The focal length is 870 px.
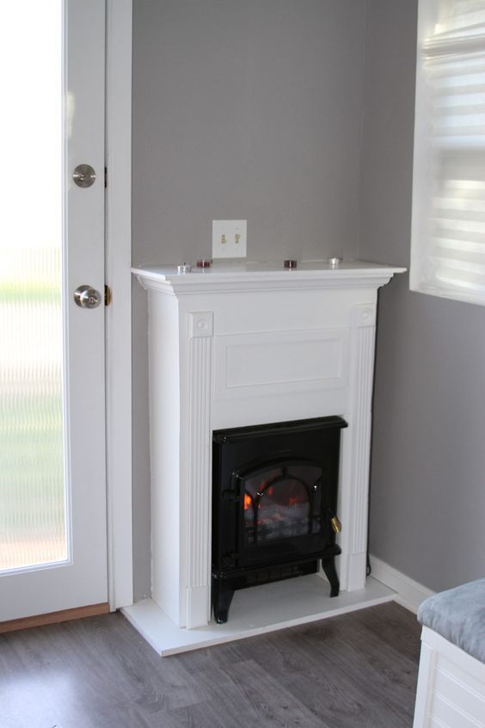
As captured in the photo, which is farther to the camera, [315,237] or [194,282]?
[315,237]

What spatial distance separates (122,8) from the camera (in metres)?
2.33

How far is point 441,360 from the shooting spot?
253 centimetres

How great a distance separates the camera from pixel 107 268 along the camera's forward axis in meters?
2.46

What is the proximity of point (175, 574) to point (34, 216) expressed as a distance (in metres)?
1.08

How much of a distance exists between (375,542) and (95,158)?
4.95 ft

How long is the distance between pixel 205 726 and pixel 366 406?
1.06 metres

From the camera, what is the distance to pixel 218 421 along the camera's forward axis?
246 centimetres

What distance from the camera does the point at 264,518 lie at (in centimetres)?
256

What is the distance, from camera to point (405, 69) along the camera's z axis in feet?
8.49

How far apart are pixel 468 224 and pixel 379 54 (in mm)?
670

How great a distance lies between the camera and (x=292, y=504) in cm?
261

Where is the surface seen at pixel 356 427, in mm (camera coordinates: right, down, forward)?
(351, 195, 2676)

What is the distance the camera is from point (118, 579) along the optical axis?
263cm

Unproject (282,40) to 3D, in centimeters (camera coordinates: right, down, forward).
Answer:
(12, -96, 259)

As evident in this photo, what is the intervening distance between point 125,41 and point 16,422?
108cm

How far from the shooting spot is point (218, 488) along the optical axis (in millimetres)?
2486

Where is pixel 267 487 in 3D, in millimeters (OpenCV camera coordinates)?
(71, 359, 2531)

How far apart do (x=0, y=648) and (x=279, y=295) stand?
4.13 ft
